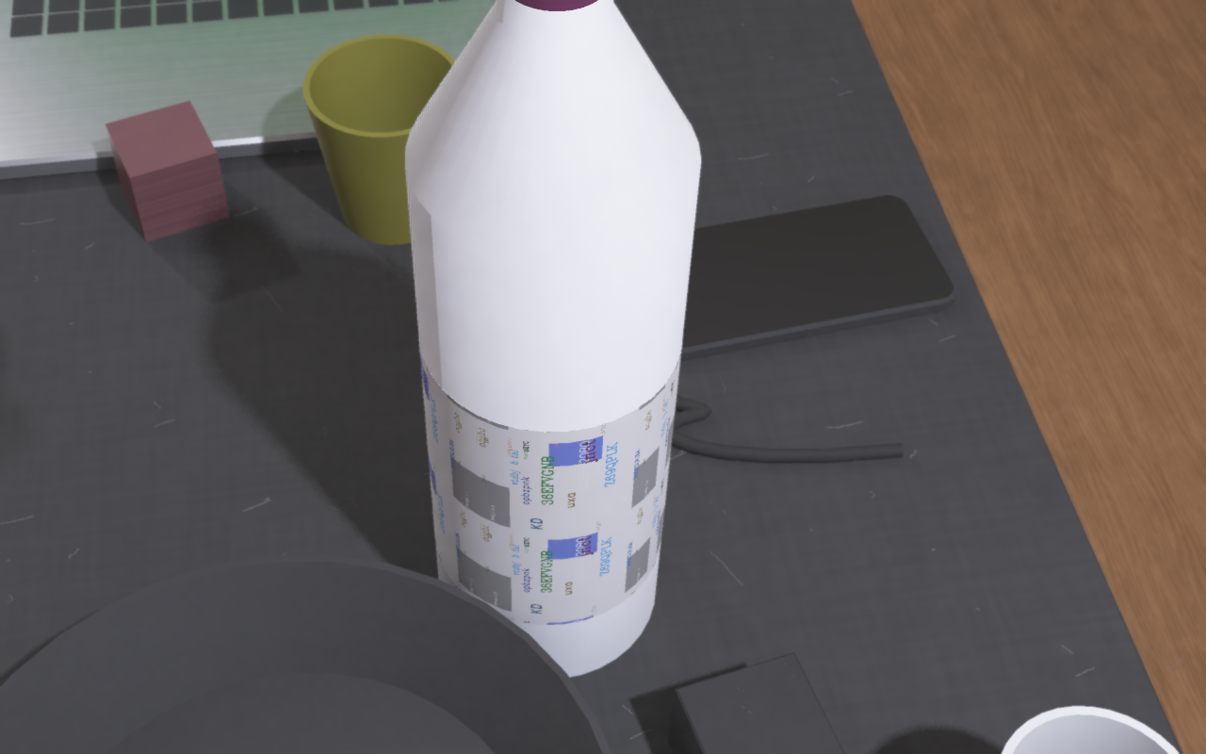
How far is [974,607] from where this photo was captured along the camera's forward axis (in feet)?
2.14

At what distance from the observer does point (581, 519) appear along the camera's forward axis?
546 mm

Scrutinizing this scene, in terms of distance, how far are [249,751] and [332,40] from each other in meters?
0.41

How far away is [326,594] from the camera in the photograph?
607mm

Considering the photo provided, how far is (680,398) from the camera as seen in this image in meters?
0.71

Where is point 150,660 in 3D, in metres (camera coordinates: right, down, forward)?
(-0.169, 0.106, 0.598)

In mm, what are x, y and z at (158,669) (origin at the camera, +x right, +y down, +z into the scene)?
(-167, 110, 600)

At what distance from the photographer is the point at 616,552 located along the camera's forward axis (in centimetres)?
57.1

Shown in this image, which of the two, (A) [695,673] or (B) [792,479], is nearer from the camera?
(A) [695,673]

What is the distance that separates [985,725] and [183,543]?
0.33 metres

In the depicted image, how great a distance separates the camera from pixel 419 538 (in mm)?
665

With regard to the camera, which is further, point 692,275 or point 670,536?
point 692,275

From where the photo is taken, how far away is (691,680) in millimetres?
626

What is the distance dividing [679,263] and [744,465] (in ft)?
0.75

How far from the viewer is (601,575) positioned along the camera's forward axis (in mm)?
577

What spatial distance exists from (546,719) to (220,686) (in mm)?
131

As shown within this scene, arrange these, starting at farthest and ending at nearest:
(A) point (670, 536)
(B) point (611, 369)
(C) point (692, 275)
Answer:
(C) point (692, 275)
(A) point (670, 536)
(B) point (611, 369)
